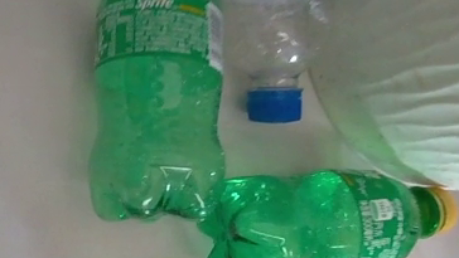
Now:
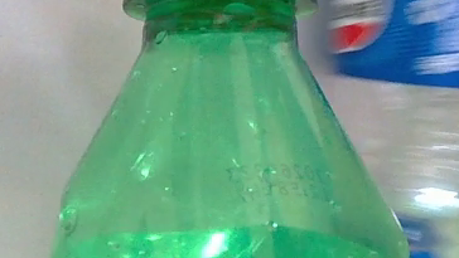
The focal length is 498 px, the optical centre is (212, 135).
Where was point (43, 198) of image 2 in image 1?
[43, 66]
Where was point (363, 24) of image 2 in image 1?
out of view
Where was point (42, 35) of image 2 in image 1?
out of view
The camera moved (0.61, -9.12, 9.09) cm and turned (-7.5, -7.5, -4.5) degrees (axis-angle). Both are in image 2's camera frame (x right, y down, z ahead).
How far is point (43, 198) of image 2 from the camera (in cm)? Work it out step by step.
Same point in image 1: (43, 66)
Lens distortion: small
Corrected for the turn = (43, 66) rotated by (7.5, 7.5, 4.5) degrees = (118, -9)
Disparity in y = -9 - 198 = -207 px
Pixels from centre = -9 - 135 = -144 px
Depth = (focal length * move down - pixels from centre * move ahead) / disparity = (498 * (-9.12) - (-144) * 9.09) / (-207) = (-4541.76 - (-1308.96)) / (-207) = -3232.8 / (-207) = 15.6 cm
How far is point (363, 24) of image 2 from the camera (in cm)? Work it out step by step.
Same point in image 1: out of view, so can't triangulate
Estimated depth: about 14.9 cm
